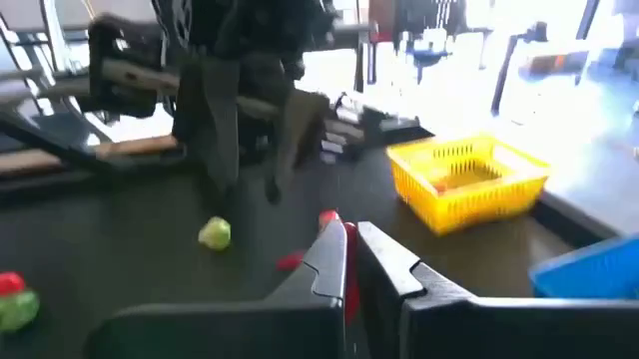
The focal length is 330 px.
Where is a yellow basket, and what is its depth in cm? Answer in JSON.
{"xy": [462, 199], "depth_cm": 32.1}
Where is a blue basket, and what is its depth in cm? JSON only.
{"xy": [595, 272], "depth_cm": 24.5}
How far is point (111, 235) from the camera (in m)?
0.363
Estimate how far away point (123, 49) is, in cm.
18.9
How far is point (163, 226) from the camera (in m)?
0.374
